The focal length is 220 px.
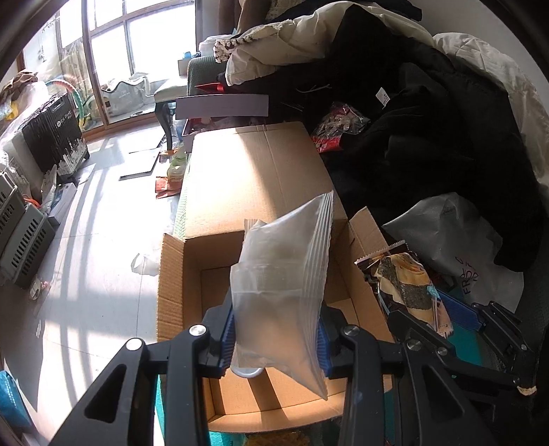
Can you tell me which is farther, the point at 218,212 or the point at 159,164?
the point at 159,164

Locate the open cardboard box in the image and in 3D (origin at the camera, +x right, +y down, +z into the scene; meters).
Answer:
(170, 288), at (-0.112, 0.069, 0.206)

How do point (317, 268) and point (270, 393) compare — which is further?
point (270, 393)

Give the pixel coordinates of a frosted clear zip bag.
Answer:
(283, 292)

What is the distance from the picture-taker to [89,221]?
2.779ft

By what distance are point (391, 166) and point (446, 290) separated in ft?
0.922

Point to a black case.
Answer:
(55, 137)

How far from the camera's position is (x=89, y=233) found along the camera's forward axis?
805 millimetres

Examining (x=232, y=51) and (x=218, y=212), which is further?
(x=232, y=51)

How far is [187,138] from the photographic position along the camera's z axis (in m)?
0.485

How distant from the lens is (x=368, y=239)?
0.263m

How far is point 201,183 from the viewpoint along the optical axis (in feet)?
1.034

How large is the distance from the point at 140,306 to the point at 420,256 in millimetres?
854

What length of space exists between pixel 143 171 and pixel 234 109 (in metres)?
0.930

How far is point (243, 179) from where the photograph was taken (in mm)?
323

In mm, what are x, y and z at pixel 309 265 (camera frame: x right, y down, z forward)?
(14, 17, 83)

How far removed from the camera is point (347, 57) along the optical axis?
302mm

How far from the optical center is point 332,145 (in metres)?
0.333

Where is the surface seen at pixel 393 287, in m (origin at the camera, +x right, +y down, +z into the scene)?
(0.080, 0.043, 0.125)

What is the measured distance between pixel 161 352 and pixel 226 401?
0.768ft
